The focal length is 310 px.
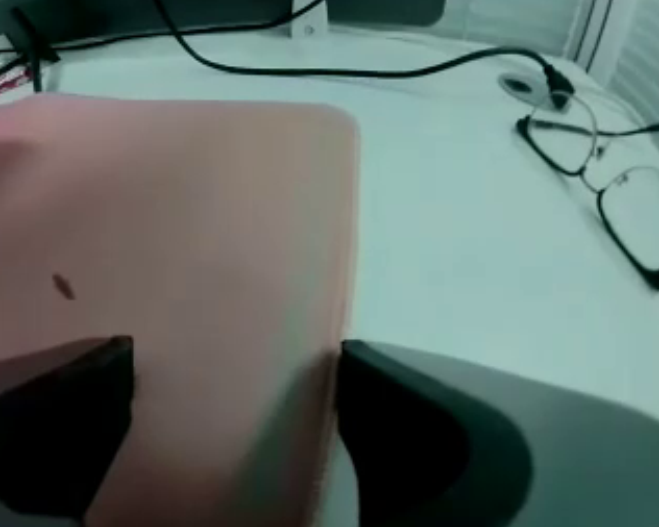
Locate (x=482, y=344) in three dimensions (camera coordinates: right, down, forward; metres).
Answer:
(0.064, 0.034, 0.136)

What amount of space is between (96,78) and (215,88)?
0.165 metres

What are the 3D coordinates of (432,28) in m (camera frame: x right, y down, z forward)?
(0.133, -0.249, 0.300)

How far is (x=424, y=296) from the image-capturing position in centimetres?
13.5

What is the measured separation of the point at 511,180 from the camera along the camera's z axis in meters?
0.176

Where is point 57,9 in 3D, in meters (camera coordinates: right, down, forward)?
(-0.345, -0.336, 0.223)

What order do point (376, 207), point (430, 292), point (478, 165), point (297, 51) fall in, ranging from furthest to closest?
1. point (297, 51)
2. point (478, 165)
3. point (376, 207)
4. point (430, 292)

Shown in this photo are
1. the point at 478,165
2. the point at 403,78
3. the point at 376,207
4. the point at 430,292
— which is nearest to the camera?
the point at 430,292

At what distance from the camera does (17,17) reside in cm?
18.6

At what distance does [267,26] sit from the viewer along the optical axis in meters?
0.299

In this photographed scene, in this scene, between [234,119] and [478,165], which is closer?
[234,119]

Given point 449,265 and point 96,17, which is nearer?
point 449,265

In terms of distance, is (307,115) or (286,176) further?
(307,115)

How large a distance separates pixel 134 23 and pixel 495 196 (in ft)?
1.446

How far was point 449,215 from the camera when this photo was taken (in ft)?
0.523

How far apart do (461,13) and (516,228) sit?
0.300 m

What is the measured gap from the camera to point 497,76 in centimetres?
24.9

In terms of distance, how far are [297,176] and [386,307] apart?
0.067 meters

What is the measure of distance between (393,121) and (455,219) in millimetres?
83

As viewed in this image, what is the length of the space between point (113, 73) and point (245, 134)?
249 mm

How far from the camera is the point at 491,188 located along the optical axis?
171 millimetres

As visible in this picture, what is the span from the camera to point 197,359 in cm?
10.7

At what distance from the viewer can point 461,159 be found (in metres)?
0.183
